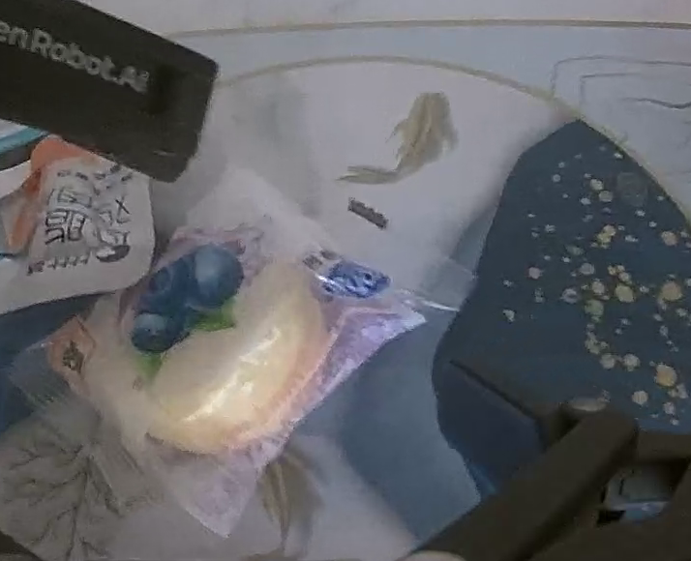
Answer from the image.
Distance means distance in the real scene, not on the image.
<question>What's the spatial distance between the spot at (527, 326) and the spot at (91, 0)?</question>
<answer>roughly 0.237 metres</answer>
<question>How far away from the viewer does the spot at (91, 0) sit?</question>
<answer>roughly 0.298 metres</answer>
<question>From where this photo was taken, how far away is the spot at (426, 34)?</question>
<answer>roughly 0.278 metres</answer>
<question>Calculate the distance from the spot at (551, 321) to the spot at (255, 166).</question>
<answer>roughly 0.112 metres</answer>
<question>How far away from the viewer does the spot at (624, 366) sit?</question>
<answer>roughly 0.206 metres</answer>
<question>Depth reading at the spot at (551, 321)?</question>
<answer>roughly 0.214 metres</answer>
